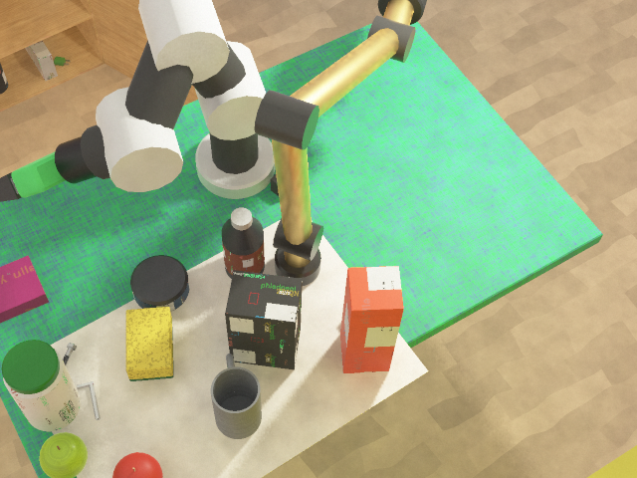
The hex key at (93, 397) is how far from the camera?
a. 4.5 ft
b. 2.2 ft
a. 4.5 ft

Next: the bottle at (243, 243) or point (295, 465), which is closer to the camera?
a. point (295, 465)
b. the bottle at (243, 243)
b. the bottle at (243, 243)

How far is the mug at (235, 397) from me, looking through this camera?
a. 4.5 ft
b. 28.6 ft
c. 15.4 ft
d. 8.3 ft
a. 4.5 ft

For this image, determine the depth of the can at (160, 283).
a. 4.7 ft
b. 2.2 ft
a. 4.7 ft

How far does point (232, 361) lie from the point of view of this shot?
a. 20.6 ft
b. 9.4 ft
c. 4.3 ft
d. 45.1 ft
c. 4.3 ft

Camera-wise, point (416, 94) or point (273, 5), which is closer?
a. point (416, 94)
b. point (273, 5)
a. point (416, 94)

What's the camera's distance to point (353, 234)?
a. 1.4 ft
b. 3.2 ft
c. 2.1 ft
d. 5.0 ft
d. 5.0 ft

